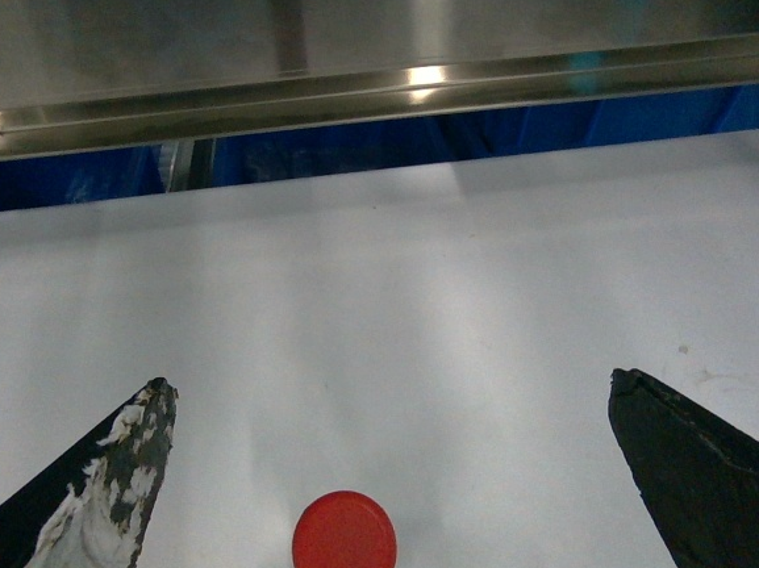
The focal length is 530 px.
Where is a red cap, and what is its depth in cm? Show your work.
Location: (345, 539)
Edge pixels: (293, 533), (395, 533)
Apparent size = 395 − 293 = 102 px
Real size ≈ 3.6 cm
Depth = focal length × real size / apparent size = 530 × 3.6 / 102 = 18.7 cm
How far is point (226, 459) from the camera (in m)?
0.282
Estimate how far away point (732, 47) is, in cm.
30.8
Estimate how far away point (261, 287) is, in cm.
34.2
